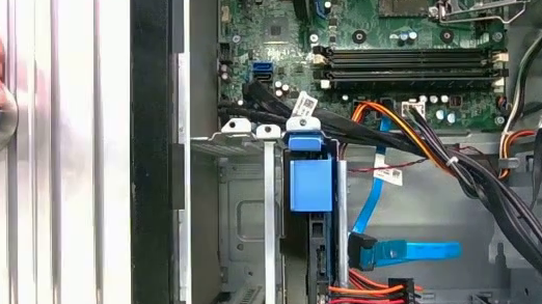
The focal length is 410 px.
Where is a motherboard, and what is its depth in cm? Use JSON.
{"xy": [332, 2], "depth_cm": 35.2}
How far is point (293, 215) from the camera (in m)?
0.213
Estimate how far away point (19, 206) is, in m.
0.371
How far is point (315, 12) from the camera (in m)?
0.348
